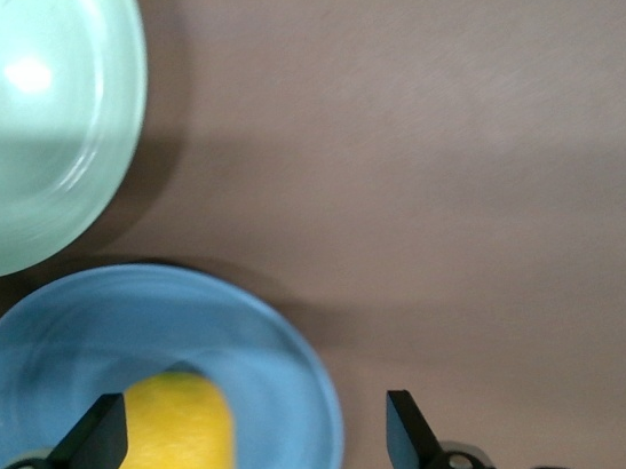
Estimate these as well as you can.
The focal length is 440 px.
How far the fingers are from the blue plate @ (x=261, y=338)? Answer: approx 6.8 centimetres
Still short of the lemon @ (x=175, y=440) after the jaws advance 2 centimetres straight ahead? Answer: yes
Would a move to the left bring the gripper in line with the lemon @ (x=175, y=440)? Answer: yes
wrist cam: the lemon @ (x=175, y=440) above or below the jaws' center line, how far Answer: Jog 3.7 centimetres down.
